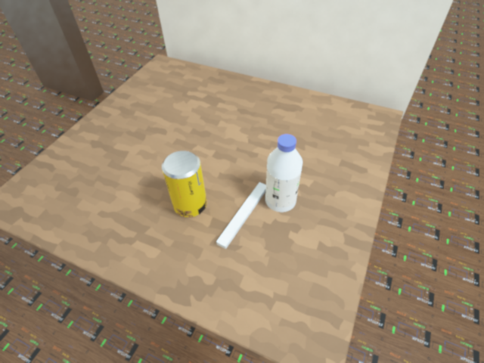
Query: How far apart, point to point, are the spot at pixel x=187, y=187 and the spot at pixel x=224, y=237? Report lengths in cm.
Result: Around 12 cm
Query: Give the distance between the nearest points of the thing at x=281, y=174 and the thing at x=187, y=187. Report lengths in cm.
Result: Around 12 cm
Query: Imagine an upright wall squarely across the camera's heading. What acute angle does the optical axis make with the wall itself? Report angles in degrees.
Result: Around 41 degrees
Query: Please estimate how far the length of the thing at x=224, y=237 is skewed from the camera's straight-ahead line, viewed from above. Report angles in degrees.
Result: Around 32 degrees
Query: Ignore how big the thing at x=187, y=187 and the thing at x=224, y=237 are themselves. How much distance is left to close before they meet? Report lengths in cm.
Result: Around 6 cm
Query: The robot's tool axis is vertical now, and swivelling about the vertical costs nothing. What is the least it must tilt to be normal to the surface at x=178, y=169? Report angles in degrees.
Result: Around 0 degrees
